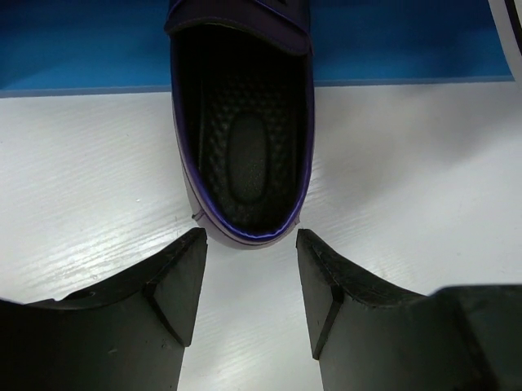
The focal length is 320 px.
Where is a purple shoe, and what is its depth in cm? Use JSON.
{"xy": [241, 52], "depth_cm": 22.0}
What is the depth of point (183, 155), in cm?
16.4
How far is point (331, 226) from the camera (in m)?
0.27
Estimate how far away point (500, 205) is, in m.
0.29
